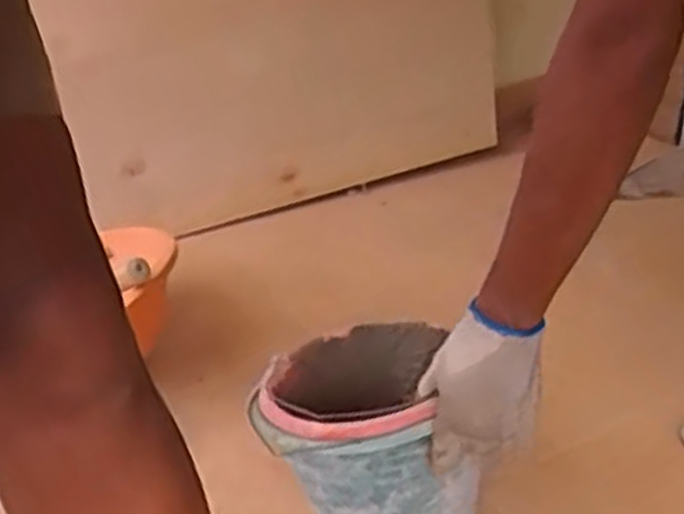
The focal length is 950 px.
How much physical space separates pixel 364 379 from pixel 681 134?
1165 mm

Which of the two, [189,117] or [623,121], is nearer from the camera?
[623,121]

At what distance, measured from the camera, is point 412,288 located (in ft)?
5.318

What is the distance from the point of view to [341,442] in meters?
0.885

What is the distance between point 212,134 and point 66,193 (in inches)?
50.66

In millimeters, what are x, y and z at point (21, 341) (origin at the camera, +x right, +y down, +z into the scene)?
(-155, 41, 464)

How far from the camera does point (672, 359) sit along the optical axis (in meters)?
1.472

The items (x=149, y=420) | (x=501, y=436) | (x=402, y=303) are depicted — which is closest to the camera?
(x=149, y=420)

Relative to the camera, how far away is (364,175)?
182.6 cm

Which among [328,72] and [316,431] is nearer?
[316,431]

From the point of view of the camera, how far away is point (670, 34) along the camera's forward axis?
693 millimetres

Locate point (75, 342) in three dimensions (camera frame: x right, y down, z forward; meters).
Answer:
(-0.132, 0.042, 0.474)

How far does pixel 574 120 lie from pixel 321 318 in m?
0.888

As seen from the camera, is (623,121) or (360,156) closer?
(623,121)

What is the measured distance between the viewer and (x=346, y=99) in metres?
1.853

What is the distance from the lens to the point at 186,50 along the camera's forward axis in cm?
174.8

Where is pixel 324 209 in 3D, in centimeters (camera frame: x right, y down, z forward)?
(-3.2, -8.8, 173.4)

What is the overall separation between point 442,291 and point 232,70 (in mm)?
581

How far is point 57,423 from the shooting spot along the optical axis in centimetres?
48.6

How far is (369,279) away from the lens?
163.1cm

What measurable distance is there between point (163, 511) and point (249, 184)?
122.7cm

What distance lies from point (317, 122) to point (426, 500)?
1016 mm

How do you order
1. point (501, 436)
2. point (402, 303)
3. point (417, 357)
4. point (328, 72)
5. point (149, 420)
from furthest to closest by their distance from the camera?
point (328, 72), point (402, 303), point (417, 357), point (501, 436), point (149, 420)
